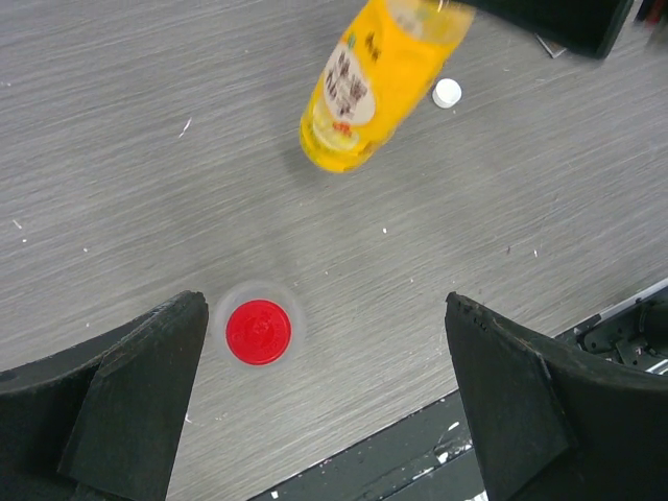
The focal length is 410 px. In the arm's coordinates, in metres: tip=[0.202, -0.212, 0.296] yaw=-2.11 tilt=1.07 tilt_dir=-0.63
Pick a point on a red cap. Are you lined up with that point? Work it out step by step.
Red cap: pixel (258, 333)
Going straight down, the gripper lands at: (283, 319)
Gap right in the picture ≈ -0.023 m
Gap up in the picture ≈ -0.012 m
Picture right, in the arm's axes = (cos(yaw), sin(yaw)) = (cos(-2.11), sin(-2.11)) = (-0.513, -0.858)
Picture up, in the arm's axes = (-sin(yaw), cos(yaw)) = (0.858, -0.513)
Move = gap right * picture right + gap up * picture up = -0.023 * (-0.513, -0.858) + (-0.012) * (0.858, -0.513) = (0.002, 0.026) m
New position = tip + move = (0.202, -0.212) + (0.002, 0.026) = (0.204, -0.186) m
Distance to move = sqrt(0.002^2 + 0.026^2) = 0.026 m
Lined up (within 0.02 m)? 0.026 >= 0.02, so no
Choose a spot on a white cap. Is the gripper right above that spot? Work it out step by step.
White cap: pixel (446, 94)
Going straight down, the gripper lands at: (283, 319)
Gap right in the picture ≈ 0.183 m
Gap up in the picture ≈ 0.260 m
Picture right, in the arm's axes = (cos(yaw), sin(yaw)) = (cos(-2.11), sin(-2.11)) = (-0.513, -0.858)
Picture up, in the arm's axes = (-sin(yaw), cos(yaw)) = (0.858, -0.513)
Move = gap right * picture right + gap up * picture up = 0.183 * (-0.513, -0.858) + 0.260 * (0.858, -0.513) = (0.129, -0.290) m
New position = tip + move = (0.202, -0.212) + (0.129, -0.290) = (0.331, -0.502) m
Distance to move = sqrt(0.129^2 + (-0.290)^2) = 0.317 m
Lined up (within 0.02 m)? 0.317 >= 0.02, so no
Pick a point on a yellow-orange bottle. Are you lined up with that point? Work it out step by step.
Yellow-orange bottle: pixel (386, 62)
Going straight down, the gripper lands at: (283, 319)
Gap right in the picture ≈ 0.036 m
Gap up in the picture ≈ 0.124 m
Picture right, in the arm's axes = (cos(yaw), sin(yaw)) = (cos(-2.11), sin(-2.11)) = (-0.513, -0.858)
Picture up, in the arm's axes = (-sin(yaw), cos(yaw)) = (0.858, -0.513)
Move = gap right * picture right + gap up * picture up = 0.036 * (-0.513, -0.858) + 0.124 * (0.858, -0.513) = (0.088, -0.095) m
New position = tip + move = (0.202, -0.212) + (0.088, -0.095) = (0.290, -0.307) m
Distance to move = sqrt(0.088^2 + (-0.095)^2) = 0.129 m
Lined up (within 0.02 m)? 0.129 >= 0.02, so no
